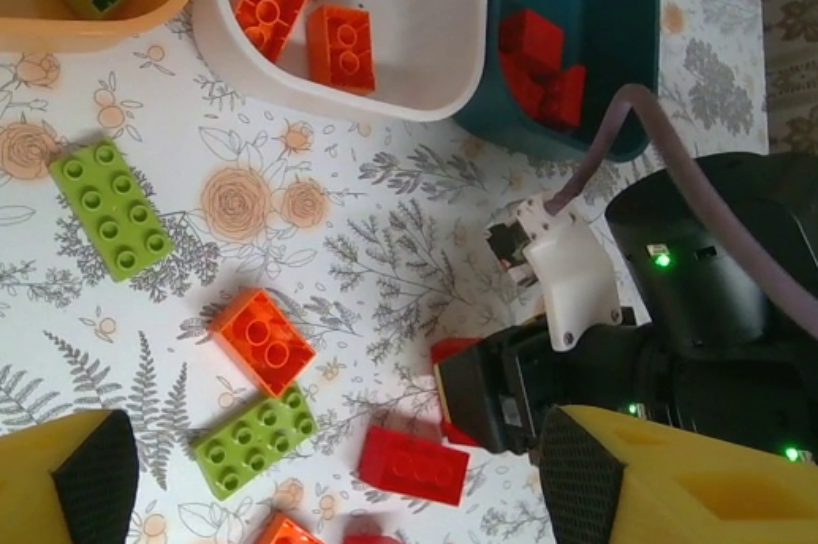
(1) If a robot wrongly reported which side of the red lego at 404,464 the orange lego at 266,345 is on, what did it report, left or right?
[A] left
[B] right
Solution: B
(2) Is there more horizontal room between the orange lego at 266,345 and the left edge of the photo than between it and the right edge?
[A] no
[B] yes
Solution: A
